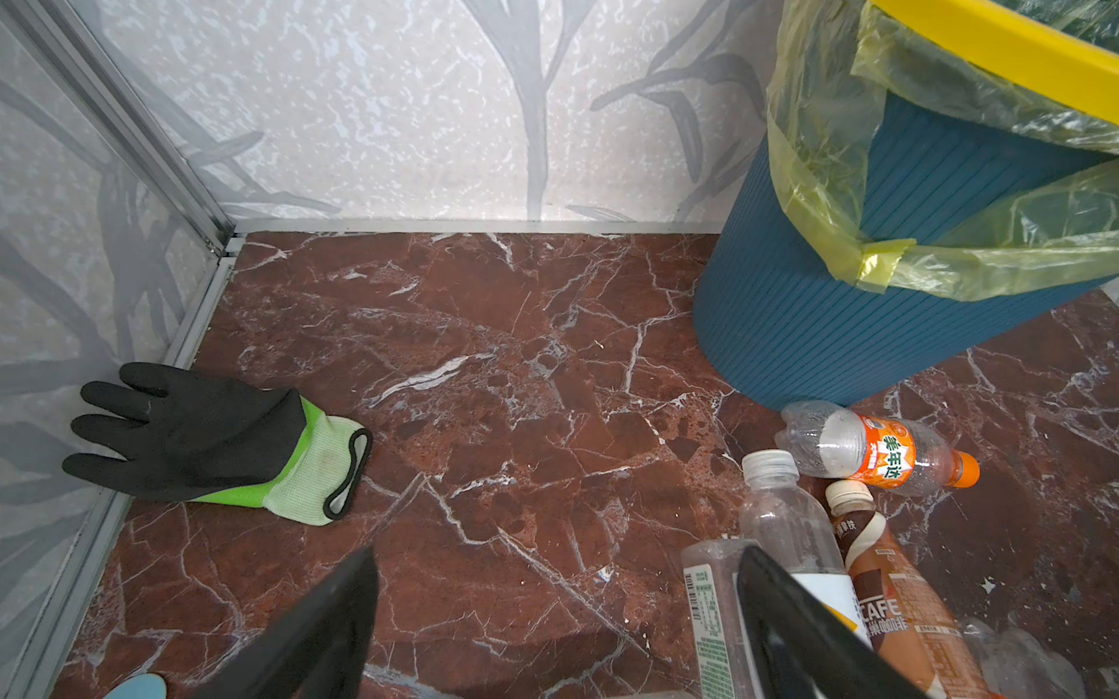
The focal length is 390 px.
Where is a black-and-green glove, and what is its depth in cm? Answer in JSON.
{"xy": [211, 440], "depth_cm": 32.1}
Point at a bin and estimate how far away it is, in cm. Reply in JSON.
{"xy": [802, 336], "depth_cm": 31.2}
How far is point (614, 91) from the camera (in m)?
0.413
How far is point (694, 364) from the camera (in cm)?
41.7
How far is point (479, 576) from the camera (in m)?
0.304
